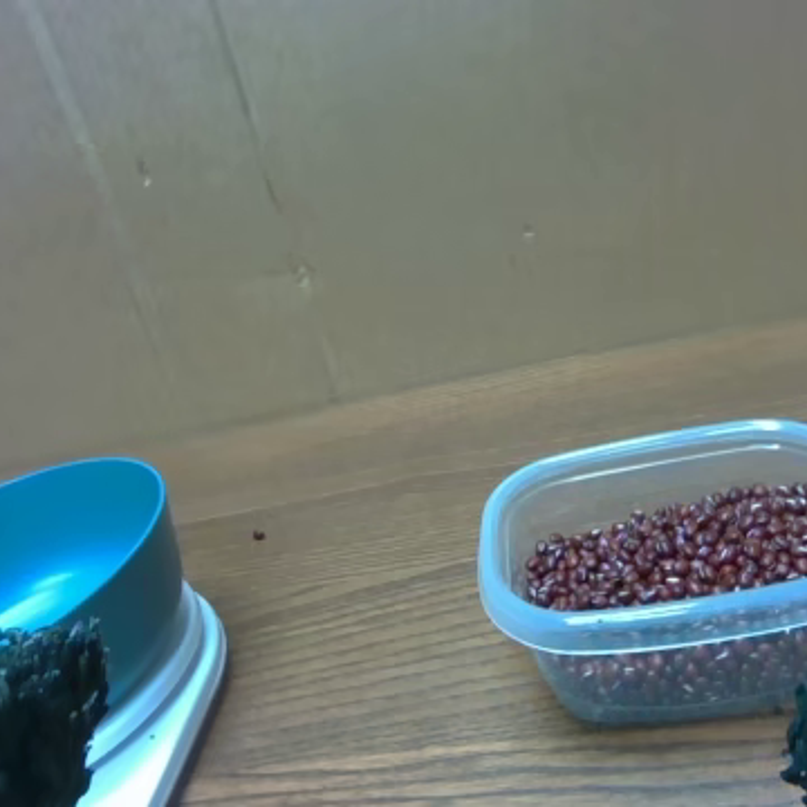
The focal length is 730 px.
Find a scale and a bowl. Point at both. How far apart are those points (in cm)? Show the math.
Scale: at (149, 729), depth ~ 31.4 cm
Bowl: at (682, 660), depth ~ 25.4 cm
Difference across the image ~ 21.9 cm
Depth difference = 31.4 - 25.4 = 6.0 cm
Total distance = sqrt(difference across the image**2 + depth difference**2) = sqrt(21.9**2 + 6.0**2) = 22.7 cm
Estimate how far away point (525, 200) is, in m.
0.569
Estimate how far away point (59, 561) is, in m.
0.393
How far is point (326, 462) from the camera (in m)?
0.554
